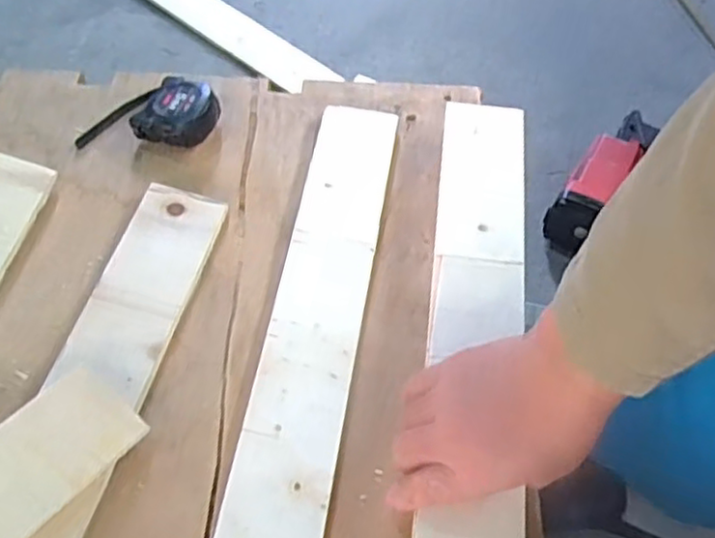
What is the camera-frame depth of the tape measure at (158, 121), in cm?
63.8
